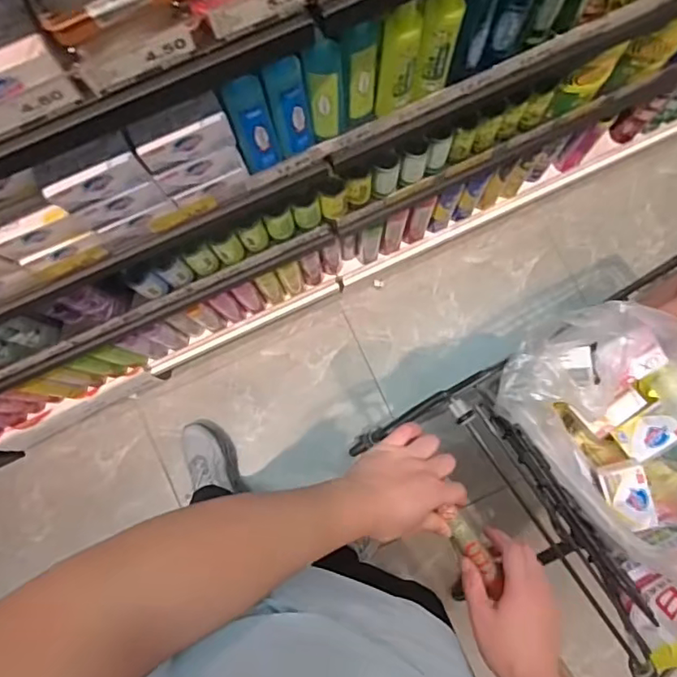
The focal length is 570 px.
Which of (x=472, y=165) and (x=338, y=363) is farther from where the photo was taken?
(x=338, y=363)

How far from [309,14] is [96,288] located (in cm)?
55.4

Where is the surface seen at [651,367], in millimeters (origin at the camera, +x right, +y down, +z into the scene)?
(461, 43, 819)

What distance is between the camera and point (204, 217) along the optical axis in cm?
80.8

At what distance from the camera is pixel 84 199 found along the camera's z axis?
64.5 cm

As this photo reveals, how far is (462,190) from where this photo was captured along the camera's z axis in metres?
1.293

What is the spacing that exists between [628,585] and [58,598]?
0.636 m

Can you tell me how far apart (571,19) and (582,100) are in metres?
0.336

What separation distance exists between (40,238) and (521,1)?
0.631 meters

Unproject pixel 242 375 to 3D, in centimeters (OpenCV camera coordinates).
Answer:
(-25.8, 10.4, 155.1)

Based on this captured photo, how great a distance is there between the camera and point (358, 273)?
1.469 m

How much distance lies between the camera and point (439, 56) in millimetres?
717

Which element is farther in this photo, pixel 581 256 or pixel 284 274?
pixel 581 256

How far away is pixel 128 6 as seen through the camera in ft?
1.513

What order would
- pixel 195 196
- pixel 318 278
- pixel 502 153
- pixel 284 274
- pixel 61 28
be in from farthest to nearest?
1. pixel 318 278
2. pixel 284 274
3. pixel 502 153
4. pixel 195 196
5. pixel 61 28

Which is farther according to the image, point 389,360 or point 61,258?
point 389,360

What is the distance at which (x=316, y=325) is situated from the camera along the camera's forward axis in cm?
157.5

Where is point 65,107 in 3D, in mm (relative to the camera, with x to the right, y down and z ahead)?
(-232, -195, 514)

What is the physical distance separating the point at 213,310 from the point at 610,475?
865 millimetres

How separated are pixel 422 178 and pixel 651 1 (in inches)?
16.56

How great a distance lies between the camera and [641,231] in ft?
5.469

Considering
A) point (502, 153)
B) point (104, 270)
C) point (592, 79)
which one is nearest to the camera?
point (104, 270)

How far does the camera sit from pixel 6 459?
154.8 centimetres
